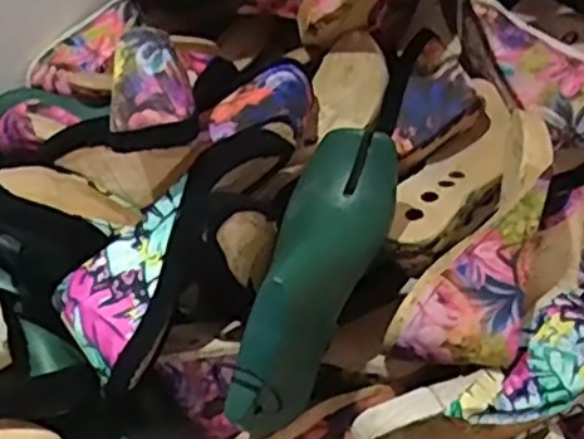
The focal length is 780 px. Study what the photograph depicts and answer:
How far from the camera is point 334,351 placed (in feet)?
2.087

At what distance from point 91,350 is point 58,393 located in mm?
88

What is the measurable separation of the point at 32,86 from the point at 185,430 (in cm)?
40.9

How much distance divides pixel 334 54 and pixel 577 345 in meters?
0.345

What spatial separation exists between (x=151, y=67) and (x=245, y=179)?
117 millimetres

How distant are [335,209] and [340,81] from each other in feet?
0.657

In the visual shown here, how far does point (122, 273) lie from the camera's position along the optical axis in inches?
21.38

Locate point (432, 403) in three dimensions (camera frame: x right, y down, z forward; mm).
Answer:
(97, 127, 534)

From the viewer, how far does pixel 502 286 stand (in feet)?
1.923

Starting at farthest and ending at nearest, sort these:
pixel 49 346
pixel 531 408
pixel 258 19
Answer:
1. pixel 258 19
2. pixel 49 346
3. pixel 531 408

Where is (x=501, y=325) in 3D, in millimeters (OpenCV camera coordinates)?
(155, 78, 569)

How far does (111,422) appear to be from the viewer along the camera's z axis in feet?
1.960

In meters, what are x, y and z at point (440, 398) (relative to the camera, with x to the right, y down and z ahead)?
(0.103, 0.124, 0.535)

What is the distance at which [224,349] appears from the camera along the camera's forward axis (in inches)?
22.90

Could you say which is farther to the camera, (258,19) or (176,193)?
(258,19)

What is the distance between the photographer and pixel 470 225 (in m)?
0.697

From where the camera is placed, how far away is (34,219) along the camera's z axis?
1.915 feet

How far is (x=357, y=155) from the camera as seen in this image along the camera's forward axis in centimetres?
56.9

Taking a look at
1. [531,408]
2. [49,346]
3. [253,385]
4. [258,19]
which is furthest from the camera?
[258,19]

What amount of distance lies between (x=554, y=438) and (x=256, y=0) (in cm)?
47.7

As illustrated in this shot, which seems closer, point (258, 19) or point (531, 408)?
point (531, 408)

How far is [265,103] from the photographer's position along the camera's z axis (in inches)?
25.62

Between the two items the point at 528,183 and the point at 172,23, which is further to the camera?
the point at 172,23
